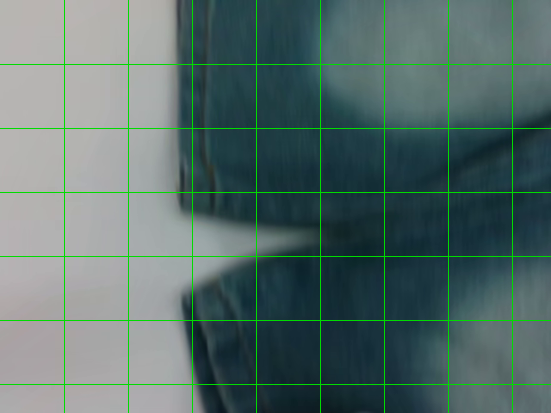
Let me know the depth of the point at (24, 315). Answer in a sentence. It's about 26.4 cm away.
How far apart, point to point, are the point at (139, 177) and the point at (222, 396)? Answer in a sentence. I'd say 12.3 cm.
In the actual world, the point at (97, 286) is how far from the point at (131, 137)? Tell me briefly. Just about 8.5 cm.
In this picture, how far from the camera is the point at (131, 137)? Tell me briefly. Roughly 29.7 cm from the viewpoint.
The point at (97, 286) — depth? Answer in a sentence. The depth is 27.0 cm.
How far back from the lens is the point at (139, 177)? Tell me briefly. Maybe 28.9 cm.
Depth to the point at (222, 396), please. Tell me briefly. Around 25.3 cm.
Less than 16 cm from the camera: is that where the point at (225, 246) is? No.
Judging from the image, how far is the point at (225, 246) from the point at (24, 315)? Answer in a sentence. My estimate is 10.5 cm.
